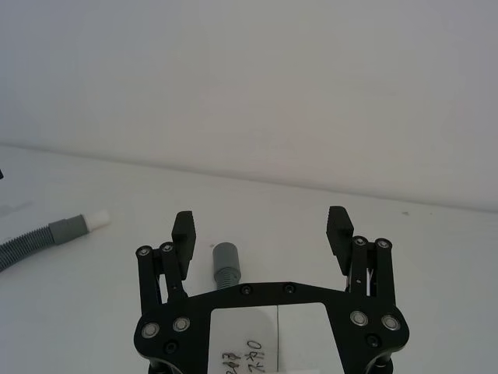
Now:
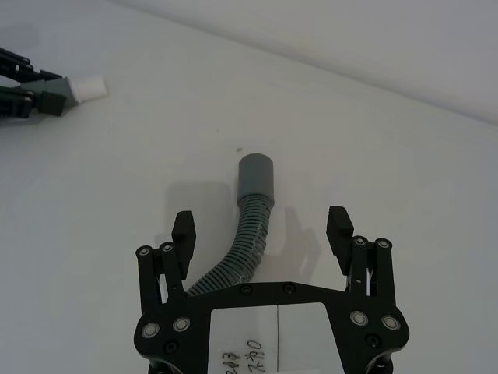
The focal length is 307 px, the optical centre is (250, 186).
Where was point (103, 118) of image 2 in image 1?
[108, 240]
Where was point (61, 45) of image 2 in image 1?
[71, 194]
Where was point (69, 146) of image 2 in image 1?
[83, 262]
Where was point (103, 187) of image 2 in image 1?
[112, 288]
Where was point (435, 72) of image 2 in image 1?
[340, 175]
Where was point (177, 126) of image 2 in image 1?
[164, 237]
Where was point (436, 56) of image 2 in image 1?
[337, 165]
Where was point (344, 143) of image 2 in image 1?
[288, 231]
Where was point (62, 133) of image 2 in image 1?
[77, 254]
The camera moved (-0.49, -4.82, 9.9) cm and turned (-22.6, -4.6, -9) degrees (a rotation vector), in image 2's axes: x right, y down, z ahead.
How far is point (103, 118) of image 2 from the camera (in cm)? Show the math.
In image 1: (108, 240)
Lens distortion: small
With the camera's turn undone = (108, 240) rotated by (22.6, 4.6, 9) degrees = (137, 97)
Disparity in x = 137 - 103 = 34 px
Pixels from centre = 137 - 250 = -113 px
Depth = (focal length · move right - pixels from centre · move ahead) / disparity = (307 · (-0.49) - (-113) · 9.9) / 34 = (-150.43 - (-1118.7)) / 34 = 968.27 / 34 = 28.5 cm
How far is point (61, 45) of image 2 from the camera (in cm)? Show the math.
In image 1: (71, 194)
Lens distortion: small
With the camera's turn undone = (71, 194) rotated by (22.6, 4.6, 9) degrees = (100, 42)
Disparity in x = 100 - 61 = 39 px
Pixels from centre = 100 - 250 = -150 px
Depth = (focal length · move right - pixels from centre · move ahead) / disparity = (307 · (-0.49) - (-150) · 9.9) / 39 = (-150.43 - (-1485)) / 39 = 1334.57 / 39 = 34.2 cm
